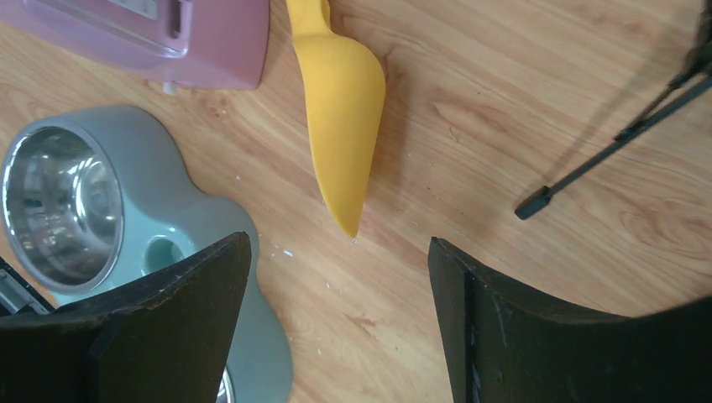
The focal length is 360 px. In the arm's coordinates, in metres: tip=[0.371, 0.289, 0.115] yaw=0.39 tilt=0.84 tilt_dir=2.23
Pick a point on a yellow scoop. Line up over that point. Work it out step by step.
Yellow scoop: at (342, 71)
Going straight down, the gripper lands at: (389, 214)
Gap right in the picture ≈ -0.012 m
Gap up in the picture ≈ 0.082 m
Picture right, in the arm's axes = (cos(yaw), sin(yaw)) = (cos(0.39), sin(0.39)) = (0.925, 0.380)
Picture up, in the arm's axes = (-sin(yaw), cos(yaw)) = (-0.380, 0.925)
Move = gap right * picture right + gap up * picture up = -0.012 * (0.925, 0.380) + 0.082 * (-0.380, 0.925) = (-0.042, 0.071) m
Goal = tip + move = (0.371, 0.289) + (-0.042, 0.071) = (0.329, 0.360) m
Distance to move = sqrt((-0.042)^2 + 0.071^2) = 0.082 m
Lined up before the move (within 0.02 m)? 0.082 >= 0.02, so no
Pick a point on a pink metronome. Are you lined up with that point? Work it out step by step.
Pink metronome: at (186, 42)
Going straight down, the gripper lands at: (389, 214)
Gap right in the picture ≈ -0.106 m
Gap up in the picture ≈ 0.106 m
Picture right, in the arm's axes = (cos(yaw), sin(yaw)) = (cos(0.39), sin(0.39)) = (0.925, 0.380)
Picture up, in the arm's axes = (-sin(yaw), cos(yaw)) = (-0.380, 0.925)
Move = gap right * picture right + gap up * picture up = -0.106 * (0.925, 0.380) + 0.106 * (-0.380, 0.925) = (-0.138, 0.058) m
Goal = tip + move = (0.371, 0.289) + (-0.138, 0.058) = (0.233, 0.347) m
Distance to move = sqrt((-0.138)^2 + 0.058^2) = 0.150 m
Lined up (within 0.02 m)? 0.150 >= 0.02, so no
